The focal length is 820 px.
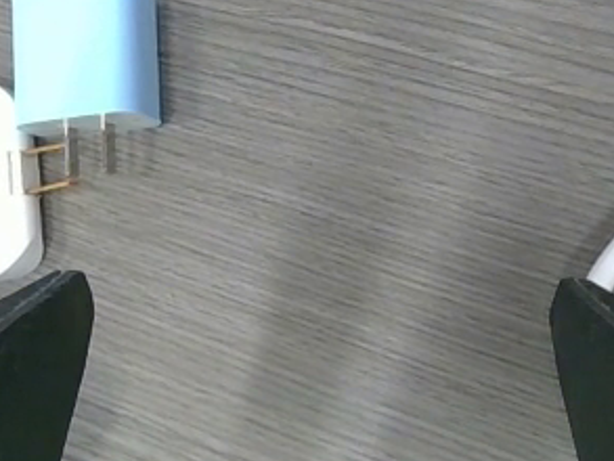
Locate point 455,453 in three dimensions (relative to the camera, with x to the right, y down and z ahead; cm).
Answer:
(4.2, 6.3, 23.4)

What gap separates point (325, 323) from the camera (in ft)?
0.81

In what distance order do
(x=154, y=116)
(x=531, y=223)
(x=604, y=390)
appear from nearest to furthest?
(x=604, y=390)
(x=531, y=223)
(x=154, y=116)

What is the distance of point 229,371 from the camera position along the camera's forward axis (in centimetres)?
25.3

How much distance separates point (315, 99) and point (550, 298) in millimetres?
91

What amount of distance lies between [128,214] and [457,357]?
11.3 cm

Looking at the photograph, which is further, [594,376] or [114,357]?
[114,357]

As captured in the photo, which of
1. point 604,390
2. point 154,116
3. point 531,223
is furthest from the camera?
point 154,116

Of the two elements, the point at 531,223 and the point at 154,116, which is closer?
the point at 531,223

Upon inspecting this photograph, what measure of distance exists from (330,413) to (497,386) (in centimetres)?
5.0

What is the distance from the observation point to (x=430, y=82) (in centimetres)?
24.3

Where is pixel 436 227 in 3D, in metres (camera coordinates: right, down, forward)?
(0.038, -0.001, 0.240)

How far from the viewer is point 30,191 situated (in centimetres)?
26.2

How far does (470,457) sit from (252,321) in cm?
7.5

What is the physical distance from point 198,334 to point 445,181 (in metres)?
0.09

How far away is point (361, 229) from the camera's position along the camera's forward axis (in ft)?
0.81

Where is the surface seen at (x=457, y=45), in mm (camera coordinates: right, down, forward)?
(45, -55, 241)

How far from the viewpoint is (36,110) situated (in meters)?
0.25

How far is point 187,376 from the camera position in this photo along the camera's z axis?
257 mm

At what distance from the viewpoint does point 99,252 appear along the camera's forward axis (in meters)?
0.27

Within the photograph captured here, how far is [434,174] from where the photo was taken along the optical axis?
0.24 metres

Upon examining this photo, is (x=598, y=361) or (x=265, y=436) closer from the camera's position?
(x=598, y=361)

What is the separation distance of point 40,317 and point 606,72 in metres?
0.17
